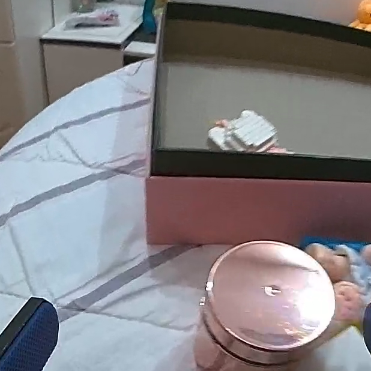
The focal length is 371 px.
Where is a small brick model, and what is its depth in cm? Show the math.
Location: (243, 133)
Edges: (210, 129), (276, 132)
Span in the image = √((276 - 210)² + (132 - 129)²) = 66 px
Physical span ≈ 4.0 cm
Distance = focal length · physical span / span in the image = 371 · 4.0 / 66 = 22.5 cm
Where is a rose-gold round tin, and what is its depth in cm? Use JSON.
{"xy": [264, 314], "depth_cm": 11.3}
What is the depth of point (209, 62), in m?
0.344
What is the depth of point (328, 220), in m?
0.187
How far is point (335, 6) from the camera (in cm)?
121.6
